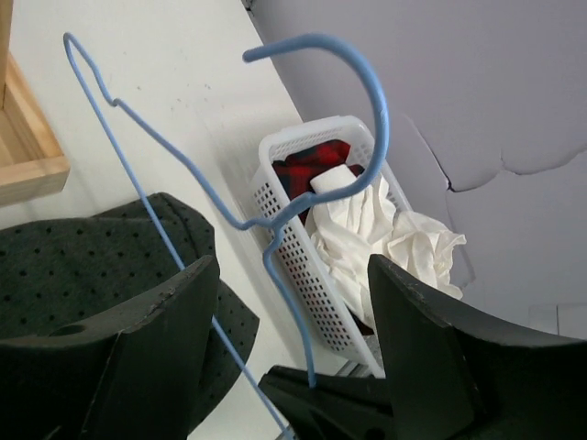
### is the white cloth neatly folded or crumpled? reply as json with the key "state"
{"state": "crumpled"}

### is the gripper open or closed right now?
the gripper is open.

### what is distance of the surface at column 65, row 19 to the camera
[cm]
The depth at the surface at column 65, row 19 is 43.8 cm.

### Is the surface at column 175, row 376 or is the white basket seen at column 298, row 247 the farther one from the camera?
Depth comparison of the surface at column 175, row 376 and the white basket seen at column 298, row 247: the farther is the white basket seen at column 298, row 247.

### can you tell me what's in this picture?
a black gripper is over a blue hanger, with a white basket of fabric, a dark dotted cloth and part of a wooden object on a pale surface nearby.

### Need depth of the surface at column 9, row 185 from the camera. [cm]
The camera is separated from the surface at column 9, row 185 by 30.2 cm.

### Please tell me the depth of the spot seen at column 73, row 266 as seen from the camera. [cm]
Seen from the camera, the spot seen at column 73, row 266 lies at a depth of 30.5 cm.

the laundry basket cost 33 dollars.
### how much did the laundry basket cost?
it cost 33 dollars.

